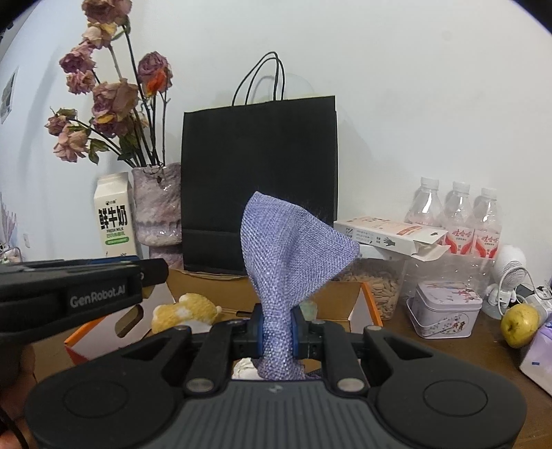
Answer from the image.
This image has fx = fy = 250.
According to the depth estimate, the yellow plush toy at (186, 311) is 31.1 centimetres from the camera.
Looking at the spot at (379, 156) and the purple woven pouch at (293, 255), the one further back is the spot at (379, 156).
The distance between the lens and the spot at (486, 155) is 32.7 centimetres.
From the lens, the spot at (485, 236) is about 33.2 centimetres away.
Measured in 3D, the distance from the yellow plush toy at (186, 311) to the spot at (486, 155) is 55.9 centimetres.
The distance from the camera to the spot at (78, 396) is 4.0 centimetres.
